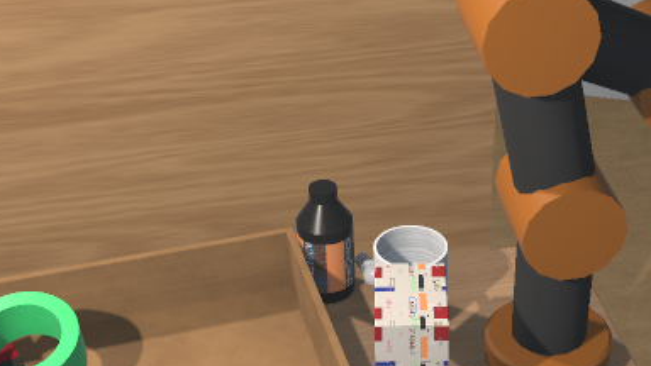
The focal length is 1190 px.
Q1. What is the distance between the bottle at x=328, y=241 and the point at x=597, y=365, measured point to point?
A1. 1.0 ft.

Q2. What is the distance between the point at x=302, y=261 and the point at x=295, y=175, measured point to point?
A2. 1.6 ft.

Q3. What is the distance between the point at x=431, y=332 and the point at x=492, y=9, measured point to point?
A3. 0.9 ft.

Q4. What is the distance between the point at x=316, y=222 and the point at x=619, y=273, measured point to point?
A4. 5.6 ft.

